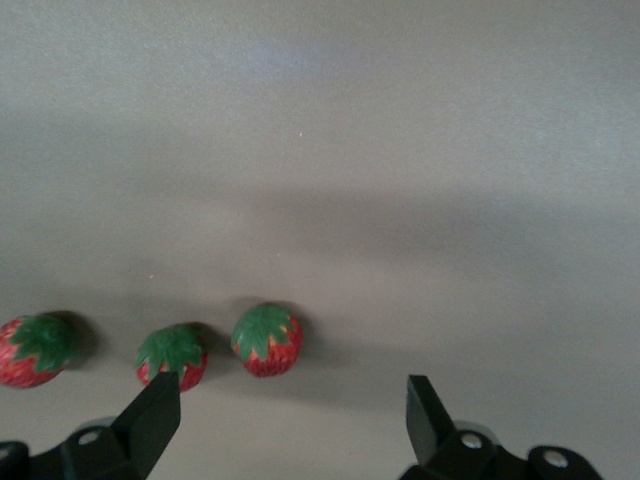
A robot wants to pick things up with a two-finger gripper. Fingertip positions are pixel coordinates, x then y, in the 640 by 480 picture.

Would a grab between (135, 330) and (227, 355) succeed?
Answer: Yes

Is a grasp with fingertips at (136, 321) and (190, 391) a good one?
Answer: Yes

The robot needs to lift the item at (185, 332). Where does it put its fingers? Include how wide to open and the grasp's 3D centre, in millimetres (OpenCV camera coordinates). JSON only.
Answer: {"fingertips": [[172, 382], [189, 307]], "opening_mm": 43, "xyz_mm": [-68, 51, 186]}

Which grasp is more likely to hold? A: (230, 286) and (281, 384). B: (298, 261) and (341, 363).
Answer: A

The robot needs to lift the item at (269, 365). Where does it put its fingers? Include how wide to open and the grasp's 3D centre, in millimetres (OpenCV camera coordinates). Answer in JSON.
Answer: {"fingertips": [[244, 389], [297, 271]], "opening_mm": 68, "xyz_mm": [-25, 44, 186]}

